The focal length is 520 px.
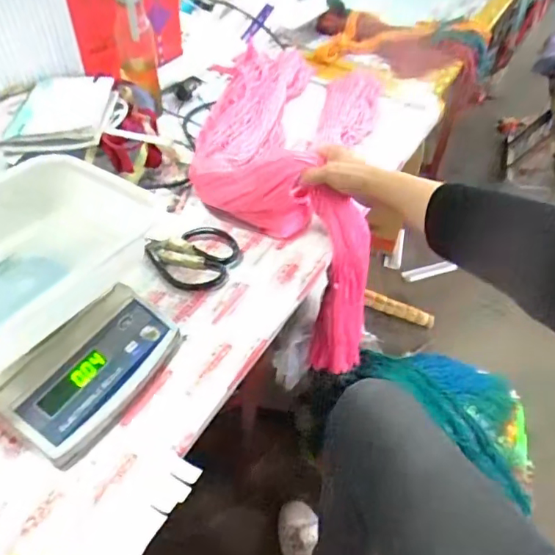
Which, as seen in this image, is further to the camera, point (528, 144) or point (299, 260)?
point (528, 144)

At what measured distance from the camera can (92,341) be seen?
549 millimetres

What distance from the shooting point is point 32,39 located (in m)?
0.85

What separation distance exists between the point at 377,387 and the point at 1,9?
83.0cm

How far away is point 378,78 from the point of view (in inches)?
47.02

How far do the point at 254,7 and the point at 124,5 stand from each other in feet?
2.06

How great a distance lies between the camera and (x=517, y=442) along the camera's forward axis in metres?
1.11

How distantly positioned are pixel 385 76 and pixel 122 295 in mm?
904

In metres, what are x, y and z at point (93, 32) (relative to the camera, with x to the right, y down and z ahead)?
(-0.322, -0.429, 0.904)

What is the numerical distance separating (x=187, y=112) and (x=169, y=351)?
58.7cm

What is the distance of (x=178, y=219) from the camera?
2.509 feet

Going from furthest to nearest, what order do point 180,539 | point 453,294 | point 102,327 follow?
1. point 453,294
2. point 180,539
3. point 102,327

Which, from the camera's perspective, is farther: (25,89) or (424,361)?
(424,361)

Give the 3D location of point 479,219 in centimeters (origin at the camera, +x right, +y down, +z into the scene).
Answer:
(20.7, -5.9, 52.7)

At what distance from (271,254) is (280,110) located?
1.380ft

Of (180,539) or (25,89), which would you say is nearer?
(25,89)

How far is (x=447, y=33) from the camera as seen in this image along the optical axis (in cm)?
134.4

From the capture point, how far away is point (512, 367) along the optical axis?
1.48 m

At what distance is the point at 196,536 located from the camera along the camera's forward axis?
1.03m

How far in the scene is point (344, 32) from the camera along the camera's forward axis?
1270mm

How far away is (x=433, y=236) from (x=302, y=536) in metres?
0.73

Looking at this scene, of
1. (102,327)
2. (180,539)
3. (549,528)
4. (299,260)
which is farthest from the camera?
(549,528)

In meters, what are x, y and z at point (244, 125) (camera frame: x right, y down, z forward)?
(-0.058, -0.273, 0.923)
